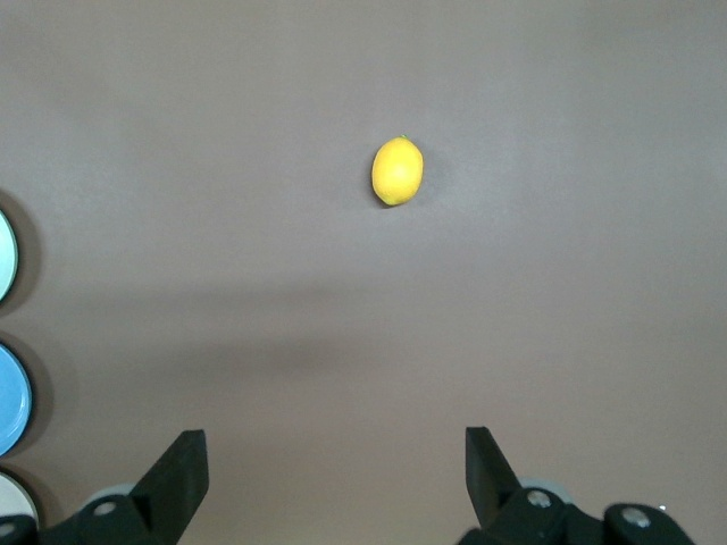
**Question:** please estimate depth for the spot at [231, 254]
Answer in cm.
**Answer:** 60.2 cm

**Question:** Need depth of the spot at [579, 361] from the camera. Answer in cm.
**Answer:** 62.2 cm

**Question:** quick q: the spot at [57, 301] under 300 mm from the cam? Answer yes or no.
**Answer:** no

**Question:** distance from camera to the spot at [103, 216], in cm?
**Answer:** 59.4 cm

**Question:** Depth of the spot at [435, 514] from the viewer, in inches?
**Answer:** 25.4 in

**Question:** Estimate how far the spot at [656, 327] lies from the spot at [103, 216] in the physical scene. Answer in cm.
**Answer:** 78.3 cm

